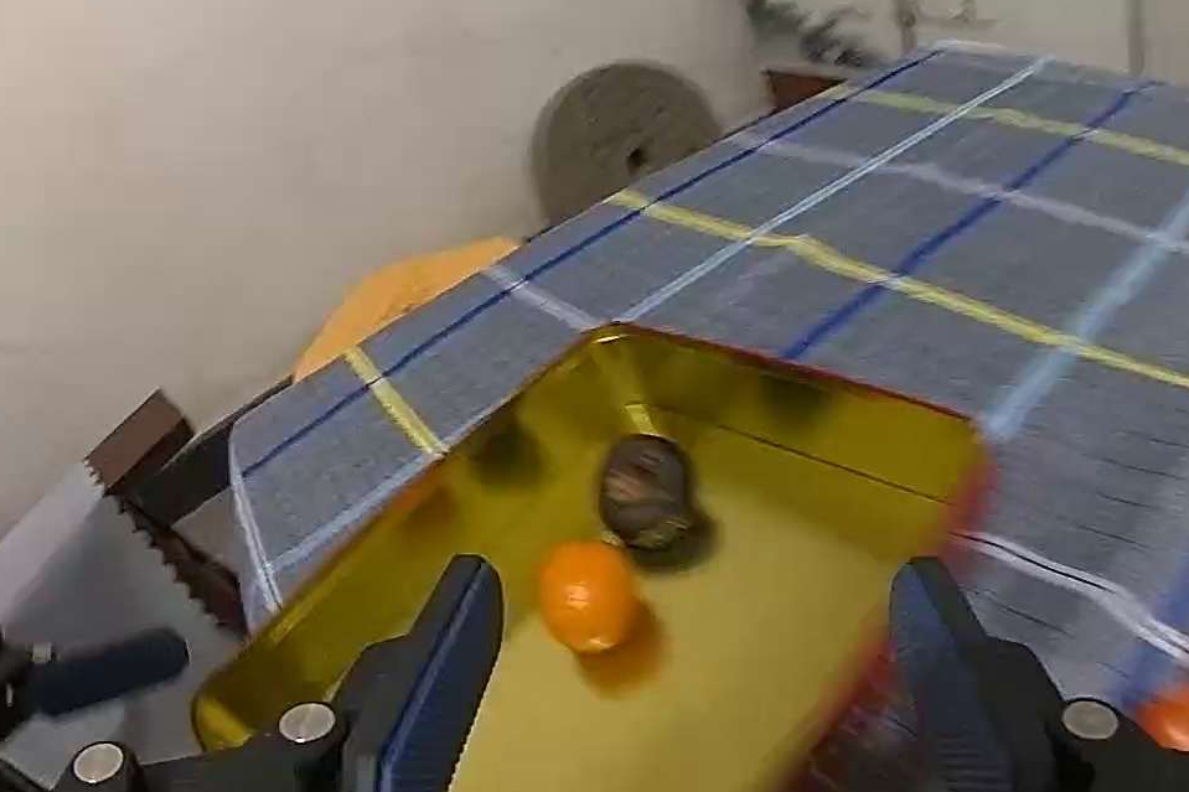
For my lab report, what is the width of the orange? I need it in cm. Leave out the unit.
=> 3.3
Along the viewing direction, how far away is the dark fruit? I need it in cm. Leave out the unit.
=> 27.0
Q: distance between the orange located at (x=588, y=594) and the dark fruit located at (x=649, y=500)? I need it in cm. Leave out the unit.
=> 4.6
